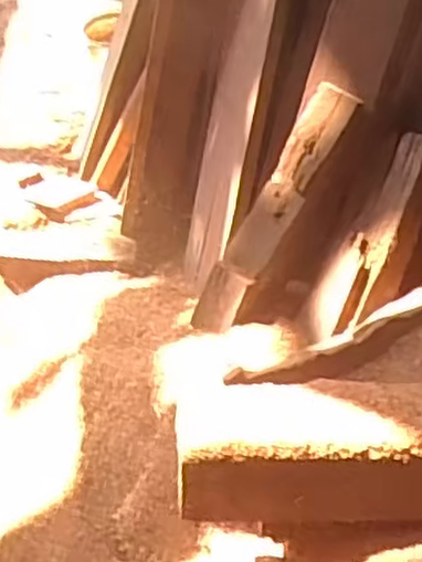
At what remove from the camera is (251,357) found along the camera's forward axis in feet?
3.716

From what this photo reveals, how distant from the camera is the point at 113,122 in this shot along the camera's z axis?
175.5cm

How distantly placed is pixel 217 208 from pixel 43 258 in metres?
0.412

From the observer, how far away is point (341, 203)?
1.186 m

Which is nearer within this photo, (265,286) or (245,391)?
(245,391)

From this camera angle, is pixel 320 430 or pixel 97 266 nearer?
pixel 320 430

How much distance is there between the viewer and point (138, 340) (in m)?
1.333

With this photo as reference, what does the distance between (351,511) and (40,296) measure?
3.420ft

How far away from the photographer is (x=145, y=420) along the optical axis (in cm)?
113.0

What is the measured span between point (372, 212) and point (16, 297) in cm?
80.0

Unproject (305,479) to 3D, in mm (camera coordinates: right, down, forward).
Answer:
(86, 180, 706)

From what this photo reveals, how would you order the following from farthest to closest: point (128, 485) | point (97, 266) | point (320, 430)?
point (97, 266)
point (128, 485)
point (320, 430)

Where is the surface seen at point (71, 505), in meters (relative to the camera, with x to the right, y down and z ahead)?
(-0.205, 0.329, 1.139)

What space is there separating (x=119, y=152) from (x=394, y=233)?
34.75 inches

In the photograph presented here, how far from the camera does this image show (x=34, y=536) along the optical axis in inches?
45.45

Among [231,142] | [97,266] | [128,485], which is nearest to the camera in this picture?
[128,485]

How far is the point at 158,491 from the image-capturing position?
3.287 ft

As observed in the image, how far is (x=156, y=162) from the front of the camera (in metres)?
1.647

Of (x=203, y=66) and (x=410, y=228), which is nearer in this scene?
(x=410, y=228)

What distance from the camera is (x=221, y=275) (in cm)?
120.3

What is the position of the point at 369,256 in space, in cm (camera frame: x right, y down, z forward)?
(22.8, -3.5, 112.0)

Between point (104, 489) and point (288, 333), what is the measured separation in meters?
0.351

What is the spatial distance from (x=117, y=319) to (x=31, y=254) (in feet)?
1.173
